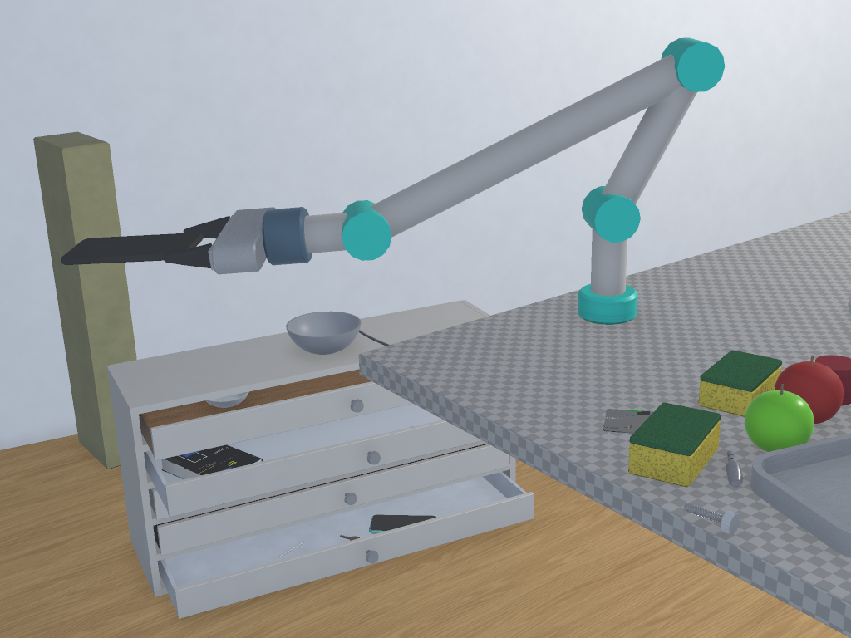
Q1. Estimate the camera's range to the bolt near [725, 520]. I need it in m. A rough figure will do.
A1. About 0.9m

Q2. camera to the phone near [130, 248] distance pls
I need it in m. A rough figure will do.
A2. About 1.3m

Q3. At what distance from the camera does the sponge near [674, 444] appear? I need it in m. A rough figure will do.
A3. About 1.0m

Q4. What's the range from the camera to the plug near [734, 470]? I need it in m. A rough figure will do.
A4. About 1.0m

